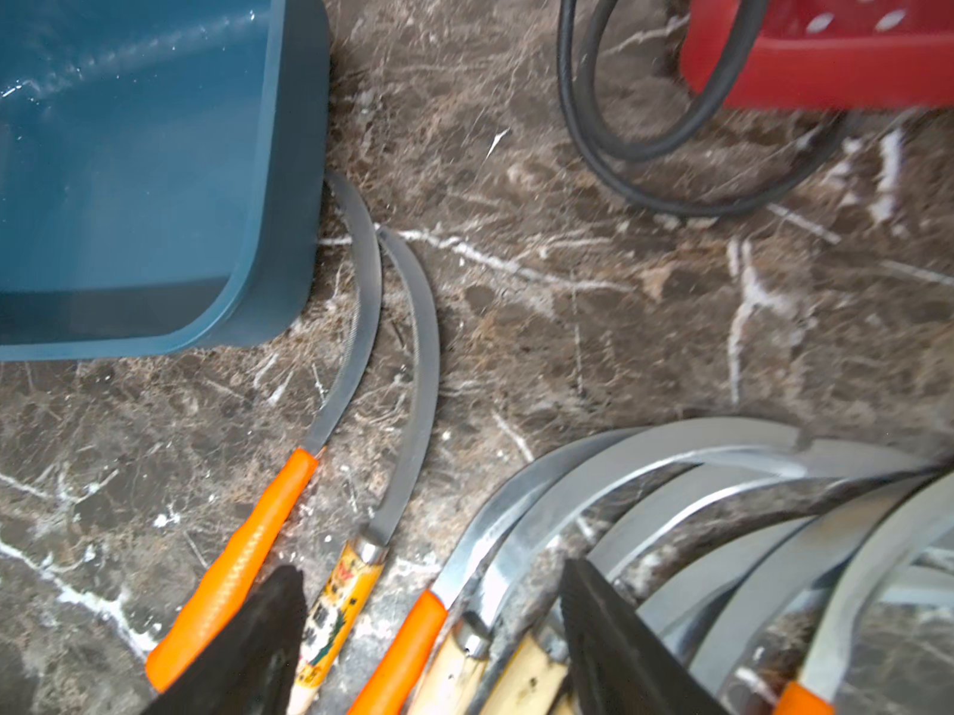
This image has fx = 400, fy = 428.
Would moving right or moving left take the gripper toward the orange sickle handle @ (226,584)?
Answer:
Left
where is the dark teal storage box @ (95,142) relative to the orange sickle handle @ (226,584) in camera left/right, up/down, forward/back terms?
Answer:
Left: 5.8 inches, then up: 10.5 inches, then forward: 3.6 inches
